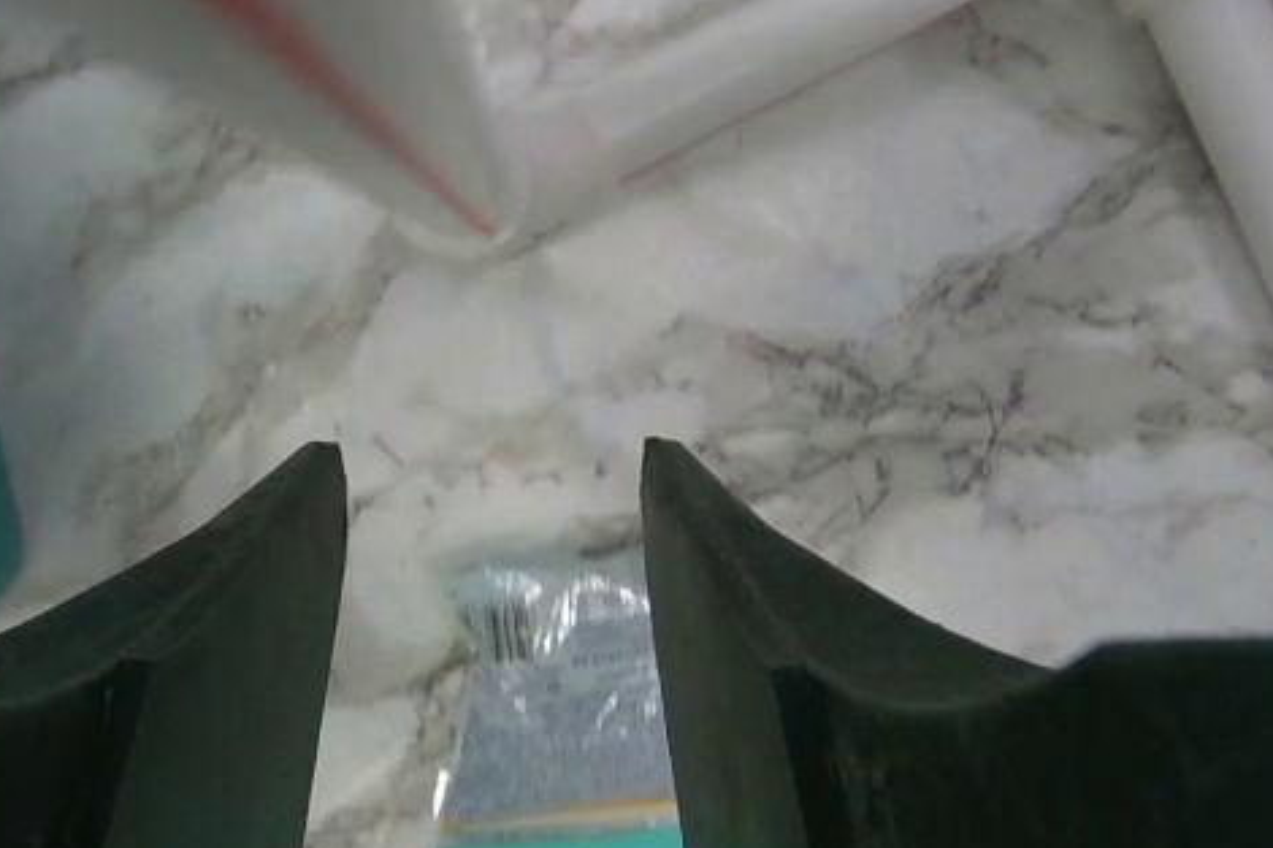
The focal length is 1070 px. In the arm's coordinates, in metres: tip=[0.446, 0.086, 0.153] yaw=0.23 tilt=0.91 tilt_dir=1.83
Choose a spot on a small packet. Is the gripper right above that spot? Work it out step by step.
Small packet: at (559, 789)
Where the gripper would land: (528, 423)
Gap right in the picture ≈ 0.007 m
Gap up in the picture ≈ -0.098 m
Picture right, in the arm's axes = (cos(yaw), sin(yaw)) = (cos(0.23), sin(0.23)) = (0.974, 0.228)
Picture up, in the arm's axes = (-sin(yaw), cos(yaw)) = (-0.228, 0.974)
Move = gap right × picture right + gap up × picture up = 0.007 × (0.974, 0.228) + (-0.098) × (-0.228, 0.974) = (0.029, -0.094) m
Target = tip + move = (0.446, 0.086) + (0.029, -0.094) = (0.475, -0.008) m
Distance to move = √(0.029² + (-0.094)²) = 0.098 m
Lined up (within 0.02 m)? 0.098 ≥ 0.02, so no
